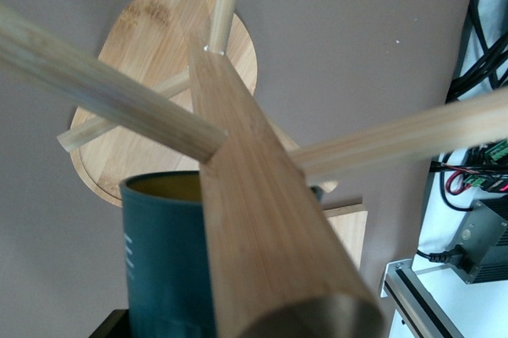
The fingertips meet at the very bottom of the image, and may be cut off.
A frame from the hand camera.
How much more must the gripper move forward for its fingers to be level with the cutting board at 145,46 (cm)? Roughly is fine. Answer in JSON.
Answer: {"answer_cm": 12}
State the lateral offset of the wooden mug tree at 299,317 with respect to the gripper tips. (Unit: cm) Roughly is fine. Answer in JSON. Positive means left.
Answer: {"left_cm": -2}
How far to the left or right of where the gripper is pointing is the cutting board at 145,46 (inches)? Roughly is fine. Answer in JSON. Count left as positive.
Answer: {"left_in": 3}
